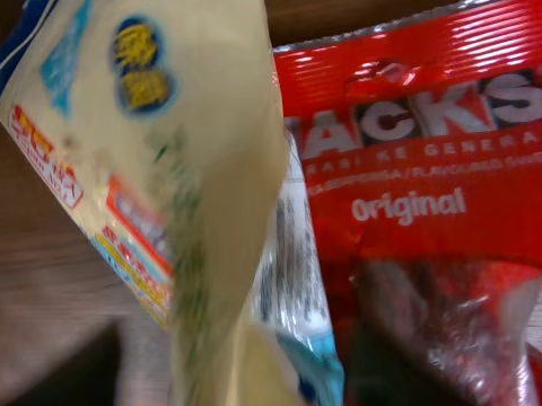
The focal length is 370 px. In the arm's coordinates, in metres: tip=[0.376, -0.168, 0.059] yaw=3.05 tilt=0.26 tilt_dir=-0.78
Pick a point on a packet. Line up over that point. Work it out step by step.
Packet: pixel (440, 100)
Going straight down, the gripper lands at: (268, 240)
Offset right in the picture ≈ 0.052 m
Offset up in the picture ≈ 0.059 m
Picture right, in the arm's axes = (cos(yaw), sin(yaw)) = (cos(3.05), sin(3.05)) = (-0.996, 0.091)
Picture up, in the arm's axes = (-sin(yaw), cos(yaw)) = (-0.091, -0.996)
Move = offset right × picture right + offset up × picture up = 0.052 × (-0.996, 0.091) + 0.059 × (-0.091, -0.996) = (-0.057, -0.054) m
New position = tip + move = (0.376, -0.168) + (-0.057, -0.054) = (0.319, -0.222) m
Length of the move = √((-0.057)² + (-0.054)²) = 0.079 m
Already lined up (within 0.02 m)? 0.079 ≥ 0.02, so no
